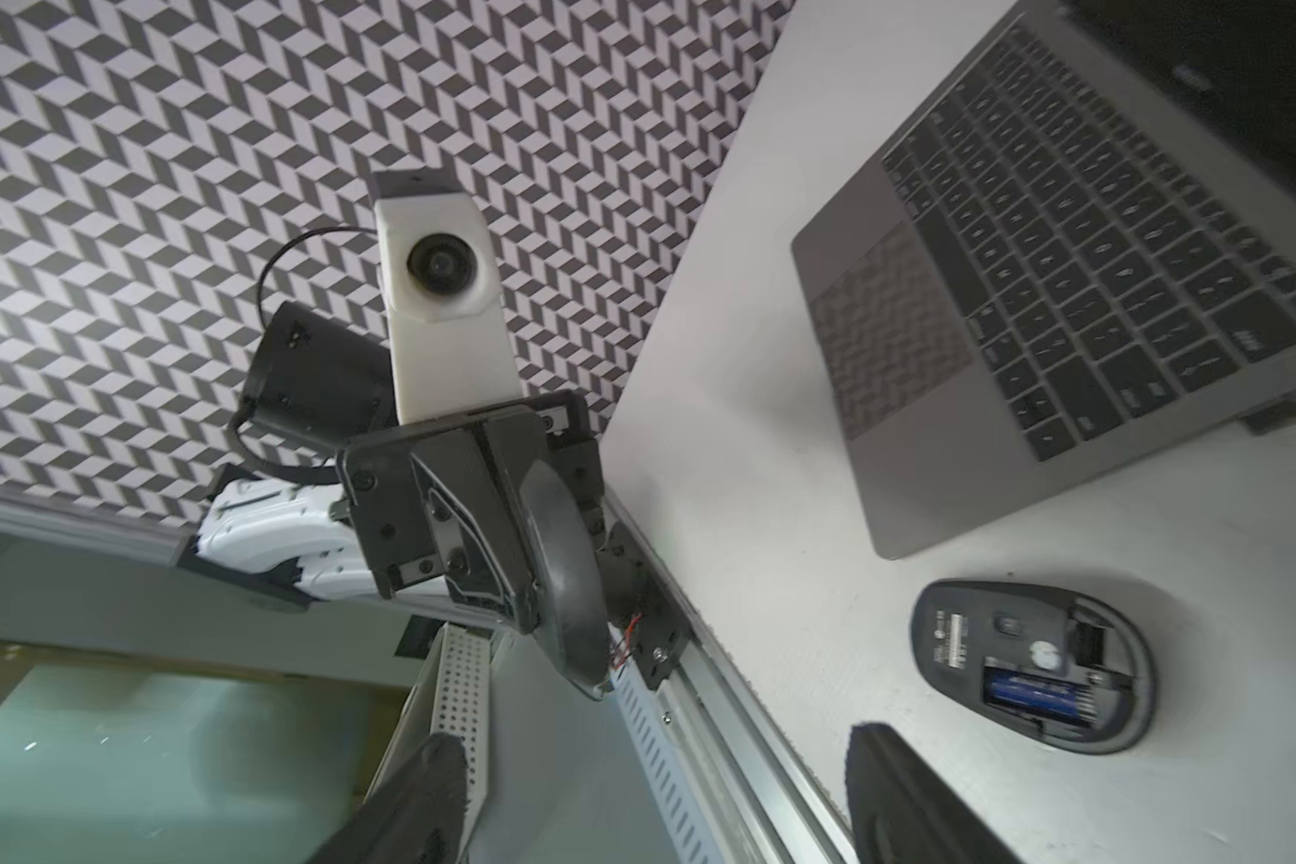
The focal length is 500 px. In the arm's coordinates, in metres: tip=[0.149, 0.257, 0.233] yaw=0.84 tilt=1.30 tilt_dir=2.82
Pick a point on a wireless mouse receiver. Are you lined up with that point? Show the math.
Wireless mouse receiver: pixel (1030, 653)
Where the gripper would land if lowered vertically: (1063, 794)
Offset right in the image ≈ 0.017 m, after correcting for the viewing angle (in raw pixels, the point is left of the landing spot)
Offset up in the image ≈ 0.044 m
Image right, in the arm's axes = (cos(yaw), sin(yaw)) = (cos(0.84), sin(0.84)) = (0.667, 0.745)
Image up, in the arm's axes = (-sin(yaw), cos(yaw)) = (-0.745, 0.667)
Move = offset right × image right + offset up × image up = 0.017 × (0.667, 0.745) + 0.044 × (-0.745, 0.667) = (-0.021, 0.042) m
Goal = tip + move = (0.149, 0.257) + (-0.021, 0.042) = (0.128, 0.299) m
Length of the move = √((-0.021)² + 0.042²) = 0.047 m
Lined up (within 0.02 m)? 0.047 ≥ 0.02, so no
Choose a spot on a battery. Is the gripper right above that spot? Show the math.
Battery: pixel (1040, 696)
Where the gripper would land if lowered vertically: (1063, 794)
Offset right in the image ≈ 0.012 m, after correcting for the viewing angle (in raw pixels, the point is left of the landing spot)
Offset up in the image ≈ 0.030 m
Image right, in the arm's axes = (cos(yaw), sin(yaw)) = (cos(0.84), sin(0.84)) = (0.667, 0.745)
Image up, in the arm's axes = (-sin(yaw), cos(yaw)) = (-0.745, 0.667)
Move = offset right × image right + offset up × image up = 0.012 × (0.667, 0.745) + 0.030 × (-0.745, 0.667) = (-0.014, 0.029) m
Goal = tip + move = (0.149, 0.257) + (-0.014, 0.029) = (0.135, 0.286) m
Length of the move = √((-0.014)² + 0.029²) = 0.032 m
Lined up (within 0.02 m)? 0.032 ≥ 0.02, so no
